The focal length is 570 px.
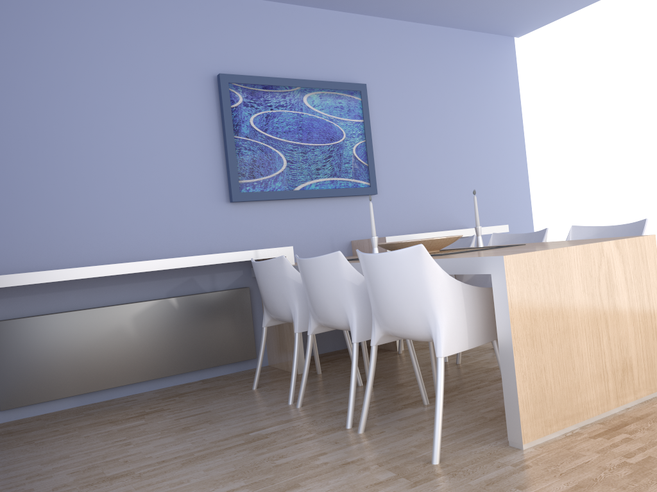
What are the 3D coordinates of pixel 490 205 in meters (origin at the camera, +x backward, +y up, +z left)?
(-5.37, 0.38, -1.53)

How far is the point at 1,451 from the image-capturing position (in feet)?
8.90

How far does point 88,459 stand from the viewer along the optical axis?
2.47 m

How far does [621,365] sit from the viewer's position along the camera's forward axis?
2417 mm

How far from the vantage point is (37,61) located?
11.3 feet

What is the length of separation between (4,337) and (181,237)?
1.19 metres

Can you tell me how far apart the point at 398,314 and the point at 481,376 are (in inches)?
47.5

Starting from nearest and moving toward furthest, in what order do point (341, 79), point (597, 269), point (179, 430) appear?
point (597, 269)
point (179, 430)
point (341, 79)

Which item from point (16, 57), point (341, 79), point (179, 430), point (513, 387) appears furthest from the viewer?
point (341, 79)

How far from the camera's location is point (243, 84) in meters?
4.06

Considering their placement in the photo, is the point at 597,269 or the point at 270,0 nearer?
the point at 597,269

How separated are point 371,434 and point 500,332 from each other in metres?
0.73

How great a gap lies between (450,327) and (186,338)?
2.15 metres

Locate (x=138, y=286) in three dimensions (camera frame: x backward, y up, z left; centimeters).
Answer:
(-368, -26, 123)

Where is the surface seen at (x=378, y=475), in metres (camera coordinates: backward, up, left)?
(-1.99, -0.81, -0.18)

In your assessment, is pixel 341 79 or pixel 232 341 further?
pixel 341 79

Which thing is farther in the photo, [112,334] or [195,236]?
[195,236]

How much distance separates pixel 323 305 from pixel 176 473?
3.21ft

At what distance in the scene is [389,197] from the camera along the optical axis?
15.6 ft

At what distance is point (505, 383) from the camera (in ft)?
6.99

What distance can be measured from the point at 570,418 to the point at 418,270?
85 cm

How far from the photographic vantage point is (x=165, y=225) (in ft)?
12.4

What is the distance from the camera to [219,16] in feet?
13.3
